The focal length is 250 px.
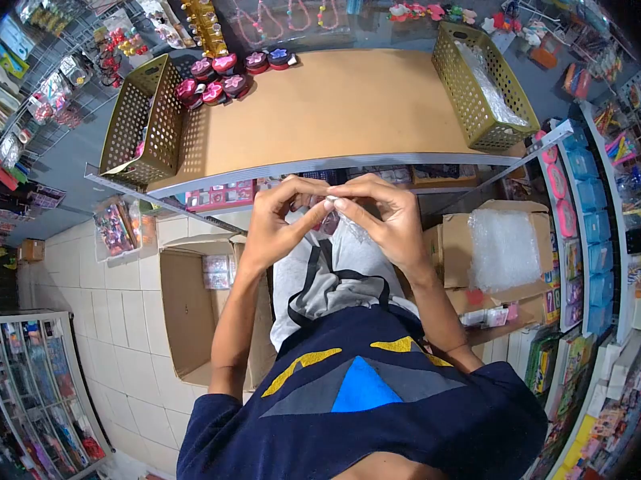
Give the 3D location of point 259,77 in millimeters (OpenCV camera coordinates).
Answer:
(-128, -355, 441)

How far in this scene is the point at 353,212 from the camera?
26.2cm

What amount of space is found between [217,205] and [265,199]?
426 mm

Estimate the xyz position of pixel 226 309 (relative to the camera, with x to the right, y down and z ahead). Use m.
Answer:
(-0.129, 0.097, 0.316)

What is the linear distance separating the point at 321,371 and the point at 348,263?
35.8 centimetres

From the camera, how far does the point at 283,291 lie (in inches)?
23.13

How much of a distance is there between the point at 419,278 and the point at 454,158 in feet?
0.990

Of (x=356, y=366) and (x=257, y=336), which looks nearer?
(x=356, y=366)

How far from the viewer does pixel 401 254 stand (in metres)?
0.258

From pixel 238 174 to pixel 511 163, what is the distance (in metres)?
0.619

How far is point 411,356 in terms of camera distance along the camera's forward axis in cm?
28.8

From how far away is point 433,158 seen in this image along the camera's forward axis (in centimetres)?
42.5

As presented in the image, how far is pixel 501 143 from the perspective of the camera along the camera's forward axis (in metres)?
0.364

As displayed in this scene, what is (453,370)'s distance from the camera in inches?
9.62

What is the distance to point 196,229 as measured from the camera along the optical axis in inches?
48.40

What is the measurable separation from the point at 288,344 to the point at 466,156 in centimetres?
52.7

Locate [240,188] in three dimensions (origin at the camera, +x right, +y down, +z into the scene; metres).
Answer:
(-0.211, -0.137, 0.622)

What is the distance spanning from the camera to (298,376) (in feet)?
0.937

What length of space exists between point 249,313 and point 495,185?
1315mm
